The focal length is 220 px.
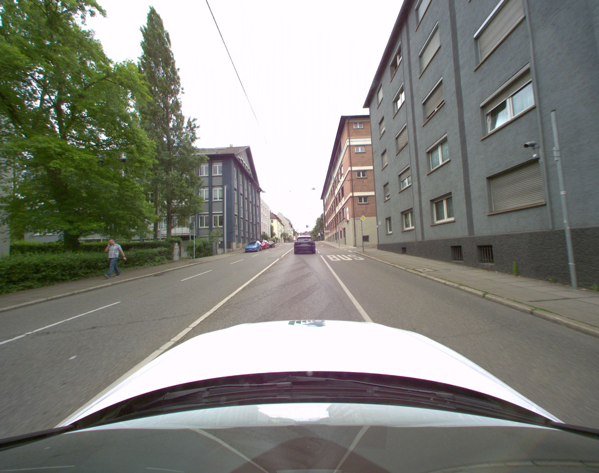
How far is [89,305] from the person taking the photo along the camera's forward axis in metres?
6.11

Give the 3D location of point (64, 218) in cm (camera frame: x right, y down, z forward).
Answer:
(-1134, -78, 1061)

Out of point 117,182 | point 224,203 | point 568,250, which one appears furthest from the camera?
point 224,203

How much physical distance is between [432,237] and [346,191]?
24278mm

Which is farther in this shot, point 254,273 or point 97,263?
point 97,263

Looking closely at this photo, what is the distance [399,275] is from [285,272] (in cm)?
452

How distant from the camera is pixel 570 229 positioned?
5.36 m

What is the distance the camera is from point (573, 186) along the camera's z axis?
5.32m

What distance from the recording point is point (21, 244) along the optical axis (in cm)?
1774

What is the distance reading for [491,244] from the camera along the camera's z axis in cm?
772

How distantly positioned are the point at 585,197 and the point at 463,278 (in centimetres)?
319

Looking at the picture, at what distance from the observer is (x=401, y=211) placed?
49.7ft

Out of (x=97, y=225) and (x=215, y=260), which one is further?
(x=215, y=260)

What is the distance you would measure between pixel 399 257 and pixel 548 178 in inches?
303

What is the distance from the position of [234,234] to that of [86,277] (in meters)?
21.6

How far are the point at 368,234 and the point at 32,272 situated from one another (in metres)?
30.0

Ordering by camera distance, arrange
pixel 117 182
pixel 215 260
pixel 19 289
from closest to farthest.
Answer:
1. pixel 19 289
2. pixel 117 182
3. pixel 215 260

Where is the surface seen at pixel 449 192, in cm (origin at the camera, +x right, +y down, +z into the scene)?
(646, -189, 992)

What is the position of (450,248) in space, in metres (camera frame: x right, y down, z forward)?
(6.54, 0.58, 9.95)

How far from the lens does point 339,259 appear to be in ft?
47.8

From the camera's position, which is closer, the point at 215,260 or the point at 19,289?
the point at 19,289

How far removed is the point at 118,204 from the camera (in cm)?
1512

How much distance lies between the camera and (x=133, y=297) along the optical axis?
6710 millimetres
